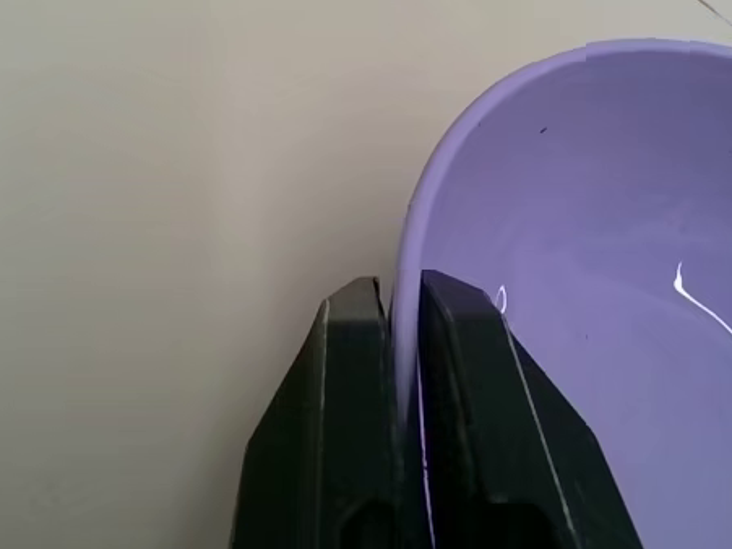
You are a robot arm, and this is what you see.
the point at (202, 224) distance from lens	14.4 centimetres
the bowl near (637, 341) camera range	13.9 centimetres
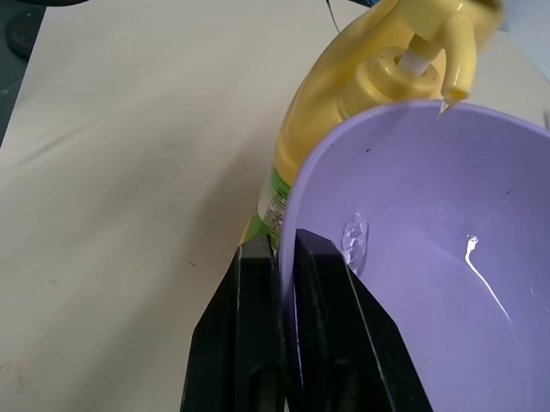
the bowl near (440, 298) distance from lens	14.3 centimetres
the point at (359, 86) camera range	13.2 centimetres
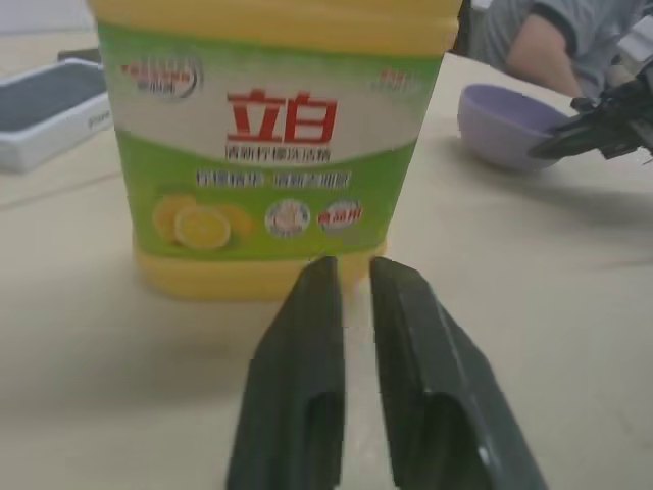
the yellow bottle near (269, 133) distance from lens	15.3 centimetres
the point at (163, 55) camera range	13.2 centimetres
